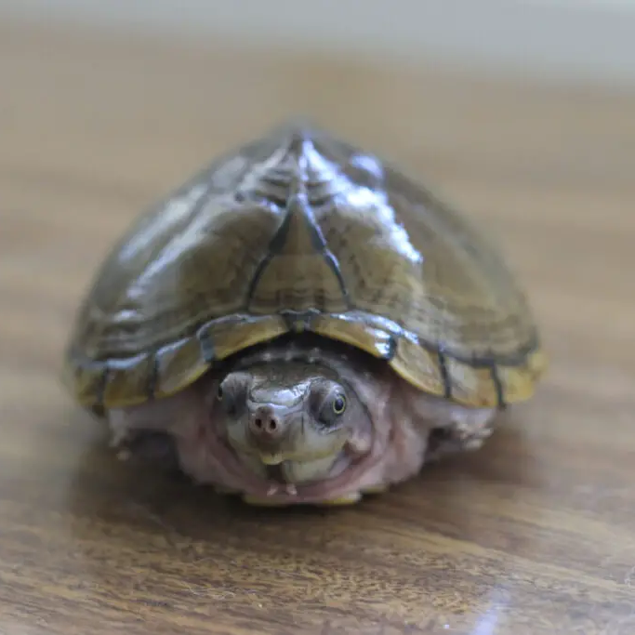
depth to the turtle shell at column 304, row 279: 221 millimetres.
